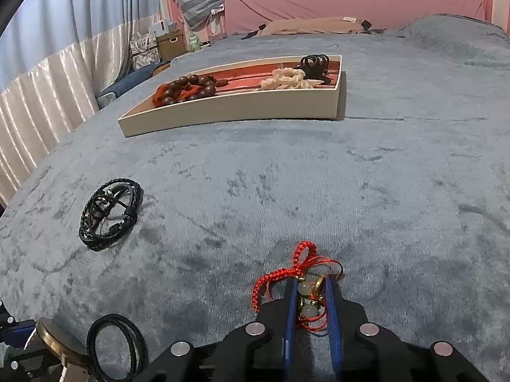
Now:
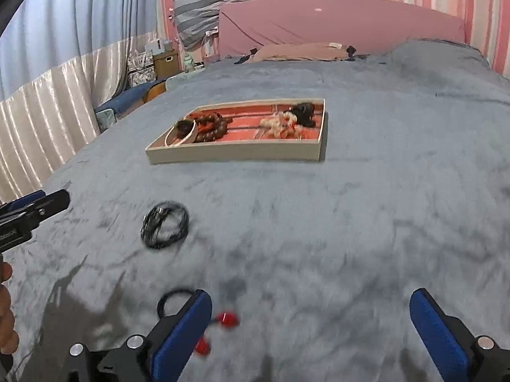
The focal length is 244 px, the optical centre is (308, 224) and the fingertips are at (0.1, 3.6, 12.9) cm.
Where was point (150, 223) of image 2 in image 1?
[93, 210]
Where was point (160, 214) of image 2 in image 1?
[108, 197]
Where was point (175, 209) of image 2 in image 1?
[128, 189]
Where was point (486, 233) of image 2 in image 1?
out of view
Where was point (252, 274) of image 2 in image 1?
[219, 299]
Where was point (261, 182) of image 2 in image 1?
[252, 145]
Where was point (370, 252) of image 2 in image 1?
[428, 262]
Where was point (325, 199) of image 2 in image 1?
[348, 166]
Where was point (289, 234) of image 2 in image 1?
[289, 225]
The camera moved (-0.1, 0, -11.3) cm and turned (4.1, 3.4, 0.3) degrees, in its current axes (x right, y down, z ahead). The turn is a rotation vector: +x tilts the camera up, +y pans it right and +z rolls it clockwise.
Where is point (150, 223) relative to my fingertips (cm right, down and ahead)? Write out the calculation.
Match in image 1: (93, 210)
Lens distortion: too large to triangulate
Depth by eye ~ 24.9 cm
Right of the camera ~ -19.1 cm
Down from the camera ~ -0.1 cm
From the fingertips = (right, down, depth) - fingertips = (-19.1, -0.1, 24.9) - (0.1, 3.6, 12.9) = (-19.2, -3.7, 12.0) cm
Between the fingers? no
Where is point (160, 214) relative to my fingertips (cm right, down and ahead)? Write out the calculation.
Match in image 1: (108, 197)
Lens distortion: too large to triangulate
Depth by eye ~ 26.2 cm
Right of the camera ~ -18.5 cm
Down from the camera ~ -1.2 cm
From the fingertips = (right, down, depth) - fingertips = (-18.5, -1.2, 26.2) - (0.1, 3.6, 12.9) = (-18.6, -4.8, 13.3) cm
Between the fingers? no
